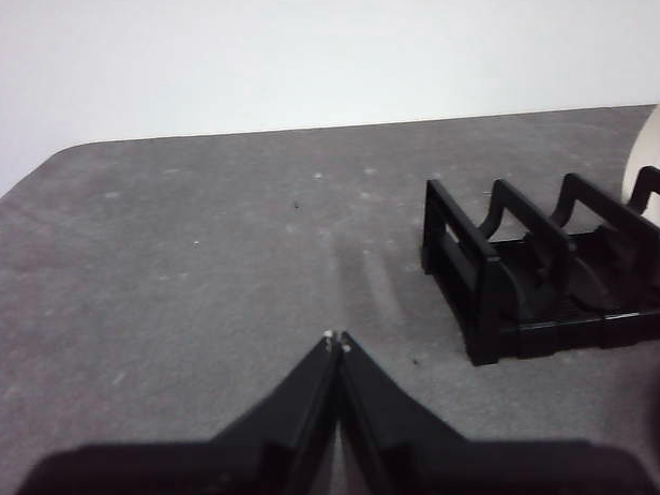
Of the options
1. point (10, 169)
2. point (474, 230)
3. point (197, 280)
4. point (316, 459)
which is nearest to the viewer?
point (316, 459)

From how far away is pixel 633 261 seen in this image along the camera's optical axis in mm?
306

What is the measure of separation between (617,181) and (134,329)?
1.681ft

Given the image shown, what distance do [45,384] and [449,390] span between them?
0.246m

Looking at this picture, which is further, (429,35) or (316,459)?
(429,35)

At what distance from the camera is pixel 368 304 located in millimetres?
361

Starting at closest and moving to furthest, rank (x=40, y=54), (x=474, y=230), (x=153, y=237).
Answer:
(x=474, y=230) < (x=153, y=237) < (x=40, y=54)

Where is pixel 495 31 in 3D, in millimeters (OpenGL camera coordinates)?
(245, 320, -723)

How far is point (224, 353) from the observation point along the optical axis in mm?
320

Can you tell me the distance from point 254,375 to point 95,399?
93 mm

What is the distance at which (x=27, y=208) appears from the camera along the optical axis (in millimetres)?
537

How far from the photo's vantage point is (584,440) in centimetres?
25.1

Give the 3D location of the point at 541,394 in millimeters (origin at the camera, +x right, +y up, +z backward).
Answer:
(122, -85, -279)

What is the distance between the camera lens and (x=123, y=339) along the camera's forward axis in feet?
1.107

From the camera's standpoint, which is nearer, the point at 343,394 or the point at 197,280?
the point at 343,394

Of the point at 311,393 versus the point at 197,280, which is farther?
the point at 197,280

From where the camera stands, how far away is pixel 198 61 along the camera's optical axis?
0.707m

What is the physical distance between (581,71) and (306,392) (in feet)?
2.730

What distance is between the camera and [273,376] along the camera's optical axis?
300 millimetres

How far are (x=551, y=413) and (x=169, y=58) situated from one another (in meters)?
0.664

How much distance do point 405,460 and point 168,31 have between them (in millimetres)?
747

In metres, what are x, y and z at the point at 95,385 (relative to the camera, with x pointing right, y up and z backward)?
(-0.143, -0.084, -0.300)

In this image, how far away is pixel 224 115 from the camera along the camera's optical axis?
742mm
